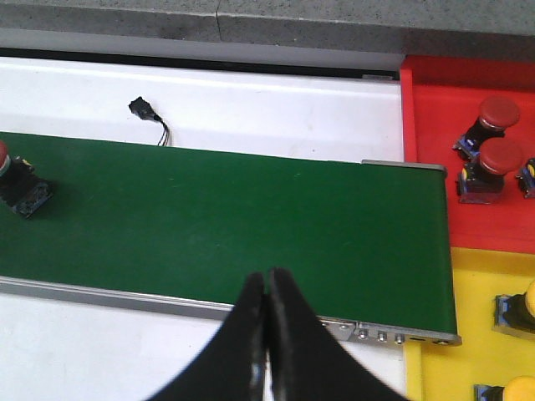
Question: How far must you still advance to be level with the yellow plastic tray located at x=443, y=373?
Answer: 17.7 cm

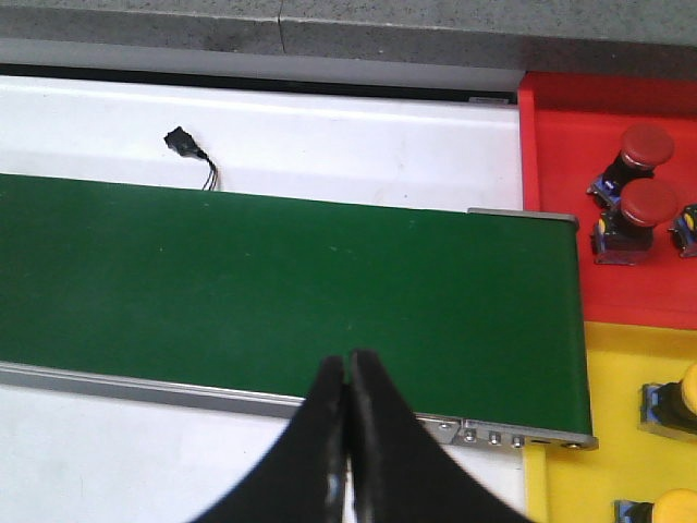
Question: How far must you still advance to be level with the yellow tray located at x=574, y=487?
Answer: 17.7 cm

